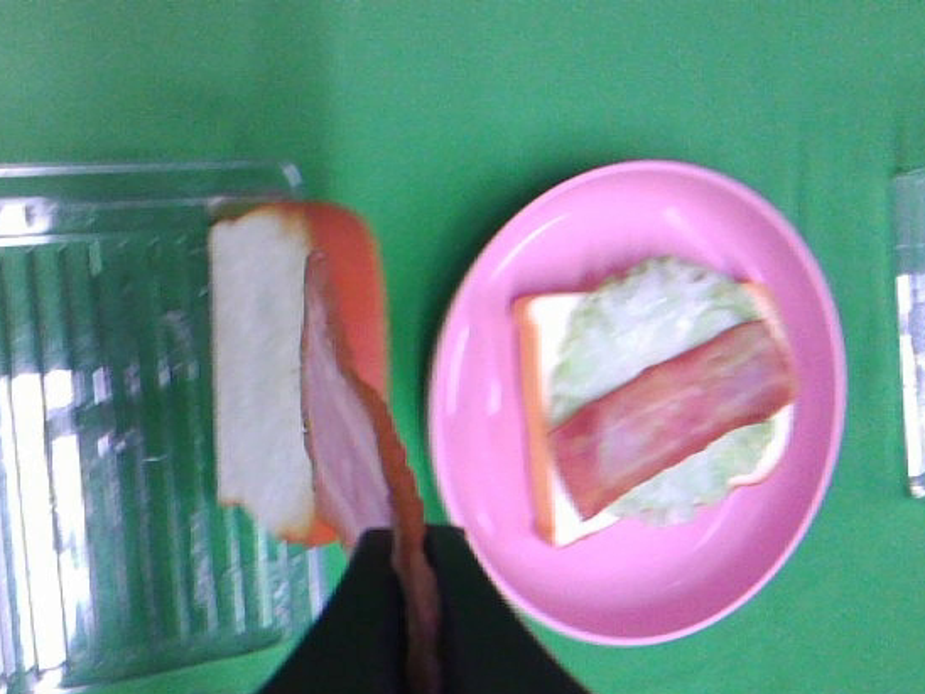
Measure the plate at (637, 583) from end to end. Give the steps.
True size ≈ 21.2 cm
Edges: (637, 161), (637, 644)
Apparent size = 644 − 161 = 483 px
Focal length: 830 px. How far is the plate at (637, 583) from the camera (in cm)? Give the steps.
Distance from the camera = focal length × true size ÷ apparent size = 830 × 21.2 ÷ 483 = 36.4 cm
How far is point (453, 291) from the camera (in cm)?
37.1
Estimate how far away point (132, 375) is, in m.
0.33
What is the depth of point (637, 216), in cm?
38.5
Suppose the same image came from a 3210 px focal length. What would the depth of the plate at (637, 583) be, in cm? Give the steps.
Distance from the camera = focal length × true size ÷ apparent size = 3210 × 21.2 ÷ 483 = 140.9 cm
